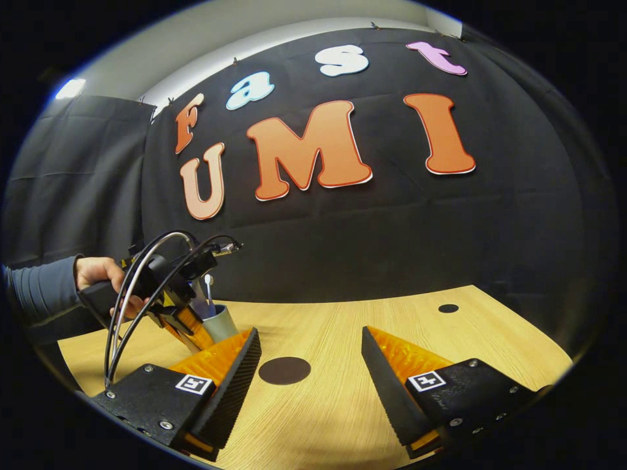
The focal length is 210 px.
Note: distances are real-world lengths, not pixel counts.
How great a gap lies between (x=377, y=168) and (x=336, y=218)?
0.666ft

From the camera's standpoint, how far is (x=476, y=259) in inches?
18.90

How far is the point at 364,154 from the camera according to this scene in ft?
1.80

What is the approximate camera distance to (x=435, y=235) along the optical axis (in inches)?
20.41

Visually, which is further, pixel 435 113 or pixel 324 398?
pixel 435 113

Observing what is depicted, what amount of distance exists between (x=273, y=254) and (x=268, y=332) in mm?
308

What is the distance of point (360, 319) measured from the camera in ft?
1.51

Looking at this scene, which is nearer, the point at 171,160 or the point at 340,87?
the point at 340,87

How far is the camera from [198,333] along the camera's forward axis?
27.3cm

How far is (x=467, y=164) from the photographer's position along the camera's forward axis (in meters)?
0.45

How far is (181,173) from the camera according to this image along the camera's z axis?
817 millimetres

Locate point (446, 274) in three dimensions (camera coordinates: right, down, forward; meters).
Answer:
(0.396, 0.128, 0.519)

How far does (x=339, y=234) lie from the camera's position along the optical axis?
0.61 m

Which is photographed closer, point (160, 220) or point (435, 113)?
point (435, 113)

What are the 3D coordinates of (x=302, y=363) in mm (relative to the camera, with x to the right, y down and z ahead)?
(-17, 253, 298)

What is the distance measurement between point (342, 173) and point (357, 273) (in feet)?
1.10

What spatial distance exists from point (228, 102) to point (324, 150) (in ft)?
1.85
